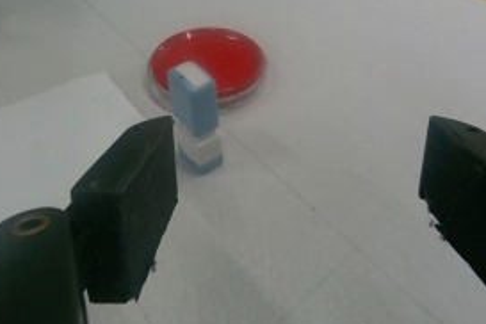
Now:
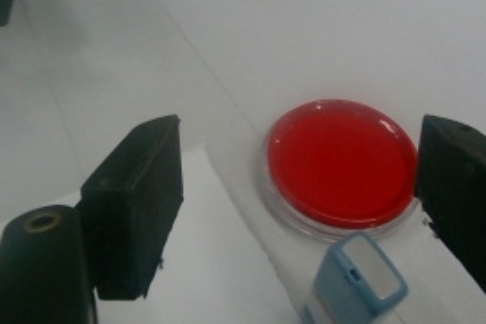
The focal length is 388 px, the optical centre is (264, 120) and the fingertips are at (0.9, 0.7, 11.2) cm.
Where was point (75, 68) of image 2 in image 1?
out of view
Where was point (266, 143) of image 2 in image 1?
[151, 59]
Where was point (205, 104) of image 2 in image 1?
[107, 46]
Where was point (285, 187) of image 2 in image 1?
[163, 79]
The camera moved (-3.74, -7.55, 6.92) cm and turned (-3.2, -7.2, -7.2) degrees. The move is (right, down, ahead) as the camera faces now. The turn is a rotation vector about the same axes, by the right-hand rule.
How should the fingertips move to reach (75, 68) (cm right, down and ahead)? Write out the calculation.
In image 1: out of view, so can't triangulate
Depth ≈ 25.0 cm
Right of the camera = (x - centre x) × depth / focal length = (75 - 264) × 25.0 / 388 = -12.2 cm
Down from the camera = (y - centre y) × depth / focal length = (68 - 120) × 25.0 / 388 = -3.4 cm
From the fingertips = (right, down, depth) - fingertips = (-12.2, -3.4, 25.0) - (0.9, 0.7, 11.2) = (-13.1, -4.1, 13.8) cm
Between the fingers? no
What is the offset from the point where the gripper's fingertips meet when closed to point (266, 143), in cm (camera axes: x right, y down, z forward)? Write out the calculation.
In image 1: (151, 59)
Lens distortion: small
Without the rotation = (151, 59) rotated by (3.2, 7.2, 7.2) degrees = (211, 28)
Shift in y = 28 - 143 = -115 px
Pixels from centre = 28 - 120 = -92 px
Depth = (focal length × move down - pixels from centre × move ahead) / shift = (388 × (-7.55) - (-92) × 6.92) / (-115) = (-2929.4 - (-636.64)) / (-115) = -2292.76 / (-115) = 19.9 cm
Right of the camera = (x - centre x) × depth / focal length = (266 - 264) × 19.9 / 388 = 0.1 cm
Down from the camera = (y - centre y) × depth / focal length = (143 - 120) × 19.9 / 388 = 1.2 cm
From the fingertips = (right, down, depth) - fingertips = (0.1, 1.2, 19.9) - (0.9, 0.7, 11.2) = (-0.8, 0.5, 8.7) cm
Between the fingers? no
